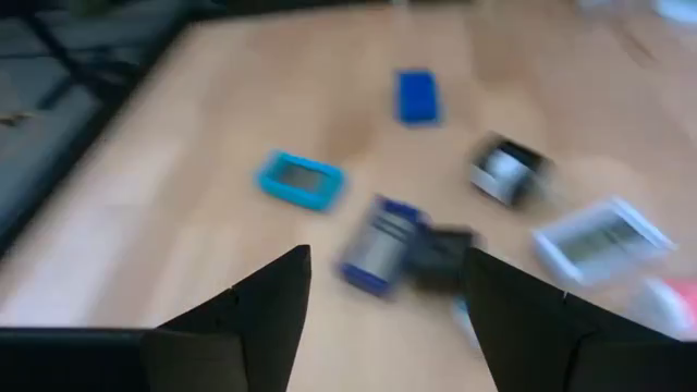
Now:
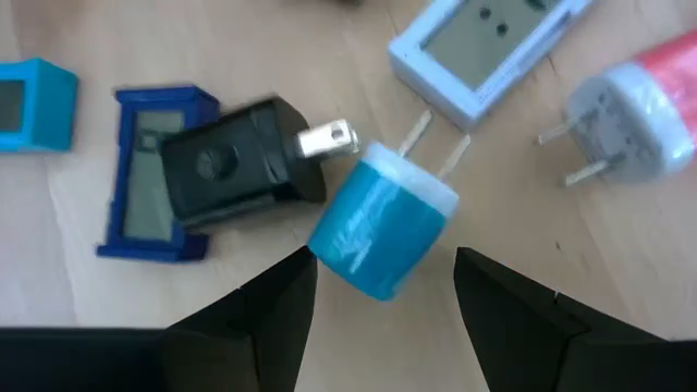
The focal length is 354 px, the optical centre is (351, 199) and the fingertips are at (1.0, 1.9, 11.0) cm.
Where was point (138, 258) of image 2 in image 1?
[353, 277]
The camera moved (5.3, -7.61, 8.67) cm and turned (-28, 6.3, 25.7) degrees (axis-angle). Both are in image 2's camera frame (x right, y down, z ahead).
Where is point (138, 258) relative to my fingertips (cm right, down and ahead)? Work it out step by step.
Match in image 1: (353, 277)
Lens distortion: small
With the camera's turn undone = (353, 277) rotated by (28, -6.3, -25.7) degrees = (309, 106)
Parallax in x = 309 - 138 = 171 px
Pixels from centre = 309 - 351 = -42 px
Depth = (focal length * move right - pixels from centre * move ahead) / parallax = (354 * 5.3 - (-42) * 8.67) / 171 = (1876.2 - (-364.14)) / 171 = 2240.34 / 171 = 13.1 cm
Right of the camera = (x - centre x) * depth / focal length = (138 - 351) * 13.1 / 354 = -7.9 cm
Down from the camera = (y - centre y) * depth / focal length = (258 - 199) * 13.1 / 354 = 2.2 cm
From the fingertips = (right, down, depth) - fingertips = (-7.9, 2.2, 13.1) - (1.0, 1.9, 11.0) = (-8.9, 0.3, 2.1) cm
Between the fingers? no
